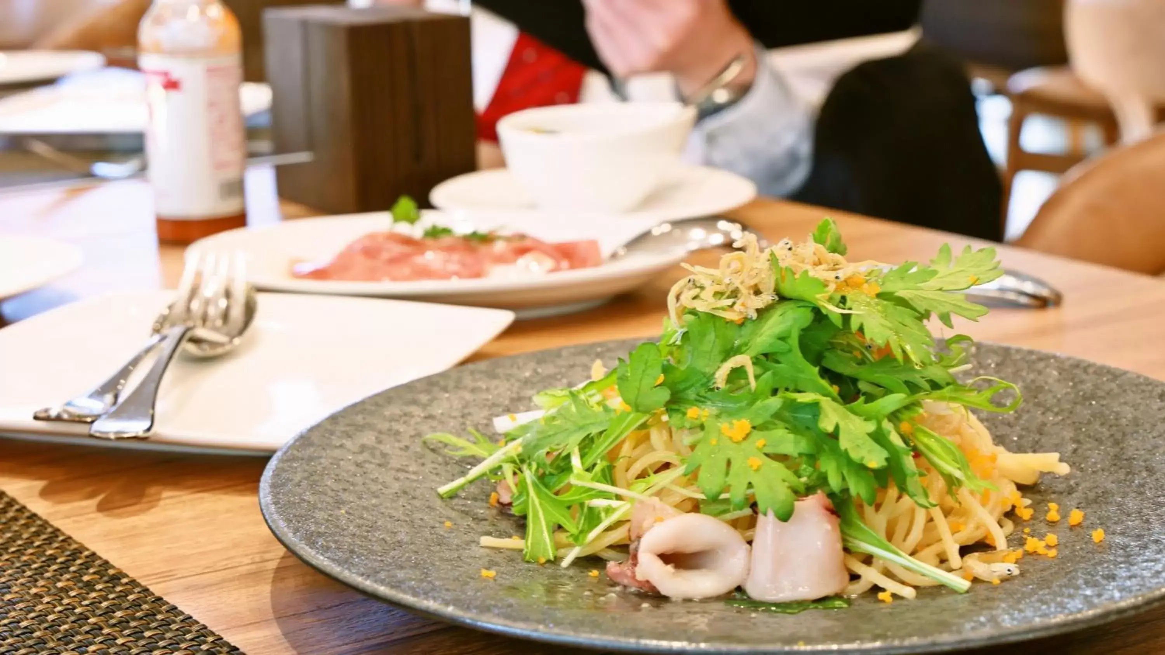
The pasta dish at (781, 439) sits 23.7 inches from the camera.
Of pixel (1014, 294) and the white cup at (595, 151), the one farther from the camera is the white cup at (595, 151).
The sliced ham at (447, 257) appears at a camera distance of 35.1 inches.
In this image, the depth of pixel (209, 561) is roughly 25.6 inches.
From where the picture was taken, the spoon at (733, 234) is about 36.4 inches away.
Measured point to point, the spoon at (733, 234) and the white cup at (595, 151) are 4.5 inches apart.
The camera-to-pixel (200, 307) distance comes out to 30.8 inches.
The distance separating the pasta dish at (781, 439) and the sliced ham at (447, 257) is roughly 12.5 inches.
